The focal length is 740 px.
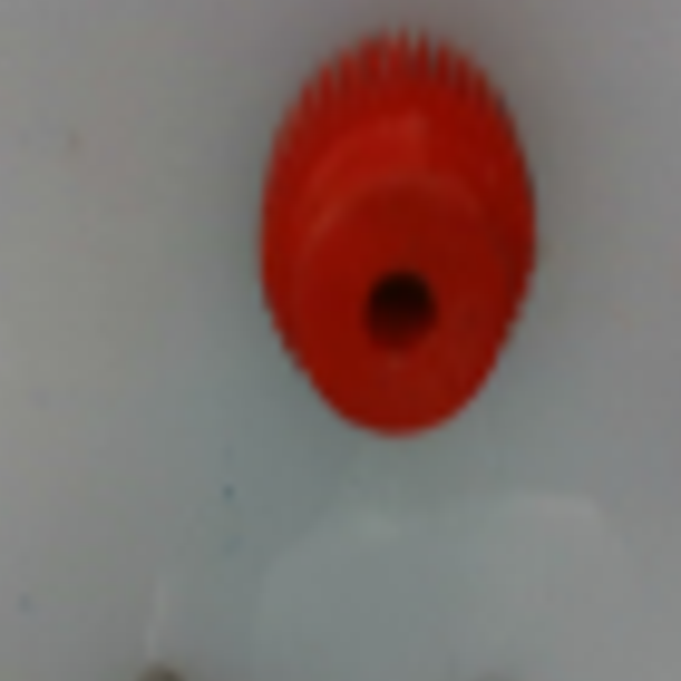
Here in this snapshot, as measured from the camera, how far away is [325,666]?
342mm

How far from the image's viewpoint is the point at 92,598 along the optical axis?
0.336 m

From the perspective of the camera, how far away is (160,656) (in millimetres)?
348

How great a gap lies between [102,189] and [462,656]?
0.879 ft

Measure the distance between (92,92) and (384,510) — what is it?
0.686 feet

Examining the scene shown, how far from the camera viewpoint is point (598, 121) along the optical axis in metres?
0.261

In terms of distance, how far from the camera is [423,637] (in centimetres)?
33.3

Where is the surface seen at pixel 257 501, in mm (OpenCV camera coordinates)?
(-36, 70, 314)

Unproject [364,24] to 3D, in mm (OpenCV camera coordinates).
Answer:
(9, -112, 247)

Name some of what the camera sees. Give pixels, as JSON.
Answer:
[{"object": "red gear", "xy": [403, 238]}]

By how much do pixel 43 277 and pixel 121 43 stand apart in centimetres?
9.8

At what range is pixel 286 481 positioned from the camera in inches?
12.21

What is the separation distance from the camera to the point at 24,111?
0.264 meters

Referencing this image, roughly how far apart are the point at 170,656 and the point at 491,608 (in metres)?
0.161

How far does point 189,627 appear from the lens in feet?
1.111
